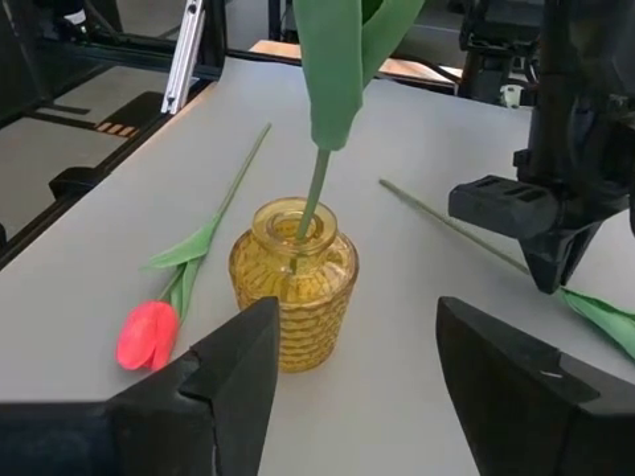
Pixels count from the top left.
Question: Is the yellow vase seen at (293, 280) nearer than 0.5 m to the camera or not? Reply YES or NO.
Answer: YES

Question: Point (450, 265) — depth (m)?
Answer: 0.348 m

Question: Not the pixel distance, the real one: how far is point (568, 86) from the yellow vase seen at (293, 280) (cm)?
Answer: 18.8 cm

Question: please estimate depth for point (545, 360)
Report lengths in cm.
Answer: 7.1 cm

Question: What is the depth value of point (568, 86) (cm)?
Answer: 23.8 cm

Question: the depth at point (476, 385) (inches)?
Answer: 3.3 in

